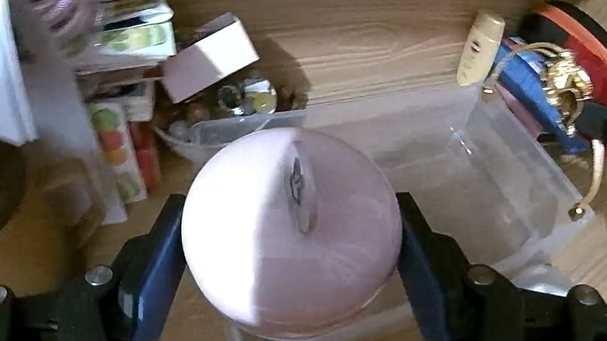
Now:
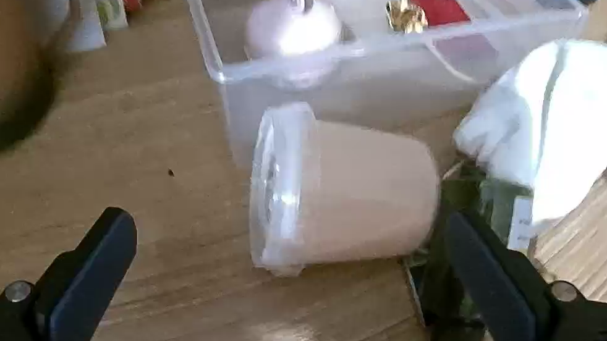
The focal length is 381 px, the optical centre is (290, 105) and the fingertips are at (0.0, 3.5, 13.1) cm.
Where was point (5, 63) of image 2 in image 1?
[37, 271]
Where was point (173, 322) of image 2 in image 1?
out of view
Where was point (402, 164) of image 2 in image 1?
out of view
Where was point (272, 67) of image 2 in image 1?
out of view
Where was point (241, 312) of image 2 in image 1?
out of view
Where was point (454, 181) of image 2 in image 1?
out of view
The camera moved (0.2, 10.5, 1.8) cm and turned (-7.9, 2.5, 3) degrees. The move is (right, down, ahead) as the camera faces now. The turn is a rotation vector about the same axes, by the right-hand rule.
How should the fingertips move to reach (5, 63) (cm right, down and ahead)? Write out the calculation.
Match in image 1: (37, 271)
Lens distortion: too large to triangulate
Estimated depth ≈ 16.1 cm
Right of the camera ≈ -15.3 cm
Down from the camera ≈ -2.2 cm
Offset = (right, down, depth) − fingertips = (-15.3, -2.2, 16.1) − (0.0, 3.5, 13.1) = (-15.3, -5.7, 3.0) cm
Between the fingers? no
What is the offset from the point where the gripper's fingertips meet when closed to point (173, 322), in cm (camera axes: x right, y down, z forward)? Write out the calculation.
Match in image 1: out of view, so can't triangulate
Estimated depth ≈ 13.8 cm
Right of the camera ≈ -5.0 cm
Down from the camera ≈ 9.3 cm
Offset = (right, down, depth) − fingertips = (-5.0, 9.3, 13.8) − (0.0, 3.5, 13.1) = (-5.0, 5.8, 0.7) cm
Between the fingers? no
